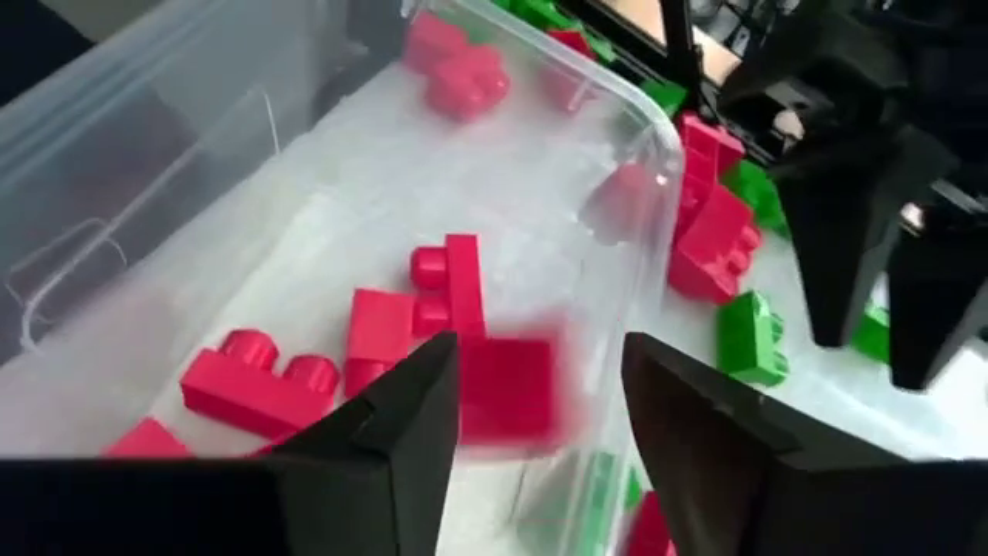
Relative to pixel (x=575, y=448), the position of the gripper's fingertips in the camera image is higher.
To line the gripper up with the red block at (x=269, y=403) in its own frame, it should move 10.7 cm left and 7.1 cm down.
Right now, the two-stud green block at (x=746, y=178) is 40.2 cm from the gripper tips.
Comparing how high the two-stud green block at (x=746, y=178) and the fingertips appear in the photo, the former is higher.
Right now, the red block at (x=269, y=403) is 15.6 cm from the gripper tips.
